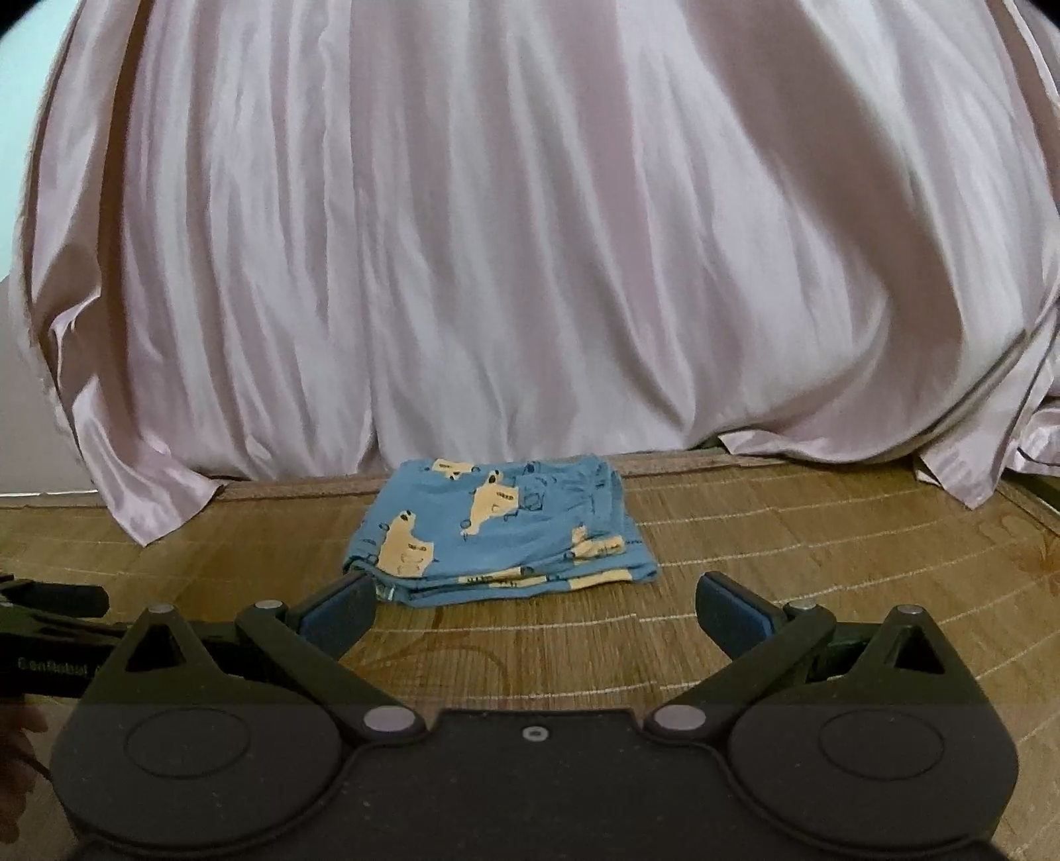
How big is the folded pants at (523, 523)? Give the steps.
Real size ≈ 21.4 cm
Edges: (350, 540), (628, 514)
Size in the image = √((628 − 350)² + (540 − 514)²) = 279 px
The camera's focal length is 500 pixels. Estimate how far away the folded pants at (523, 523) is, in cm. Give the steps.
Depth = focal length × real size / size in the image = 500 × 21.4 / 279 = 38.4 cm
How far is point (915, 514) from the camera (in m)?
0.375
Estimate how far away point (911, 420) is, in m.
0.398
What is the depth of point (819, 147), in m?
0.364
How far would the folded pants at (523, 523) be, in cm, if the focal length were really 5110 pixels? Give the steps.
Depth = focal length × real size / size in the image = 5110 × 21.4 / 279 = 391.9 cm
